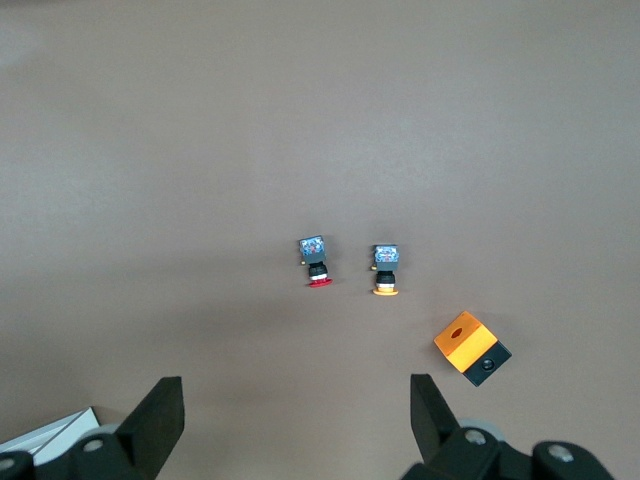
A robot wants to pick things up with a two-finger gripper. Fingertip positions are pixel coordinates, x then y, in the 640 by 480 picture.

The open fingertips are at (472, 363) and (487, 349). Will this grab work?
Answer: No

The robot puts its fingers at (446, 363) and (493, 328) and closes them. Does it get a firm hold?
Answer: Yes

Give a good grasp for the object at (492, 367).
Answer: [[454, 371], [488, 323]]

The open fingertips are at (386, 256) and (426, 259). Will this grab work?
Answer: No

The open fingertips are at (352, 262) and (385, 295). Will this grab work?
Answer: No

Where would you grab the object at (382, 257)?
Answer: [[367, 268], [401, 268]]

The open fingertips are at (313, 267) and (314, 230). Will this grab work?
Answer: No

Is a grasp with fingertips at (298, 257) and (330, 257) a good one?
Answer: Yes

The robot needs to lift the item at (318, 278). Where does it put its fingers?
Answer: [[300, 263], [333, 256]]

